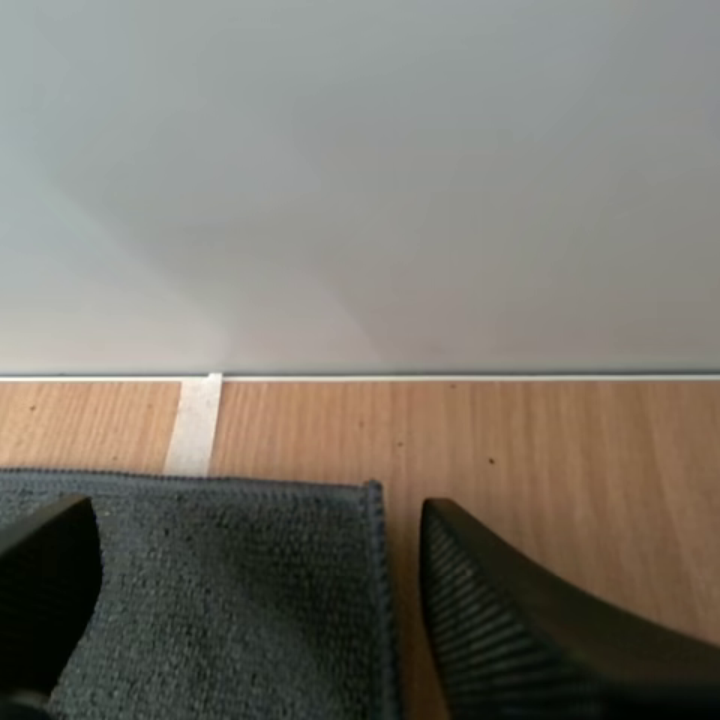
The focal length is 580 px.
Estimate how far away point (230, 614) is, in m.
0.126
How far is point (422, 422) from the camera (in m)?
0.135
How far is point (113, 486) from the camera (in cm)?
14.2
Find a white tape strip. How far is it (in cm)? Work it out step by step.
Pixel: (198, 425)
Endpoints: (185, 474), (203, 376)
Apparent span = √((203 − 185)² + (474 − 376)²) = 100 px
Physical span ≈ 2.5 cm
Distance from the camera = focal length × physical span / apparent span = 580 × 2.5 / 100 = 14.5 cm
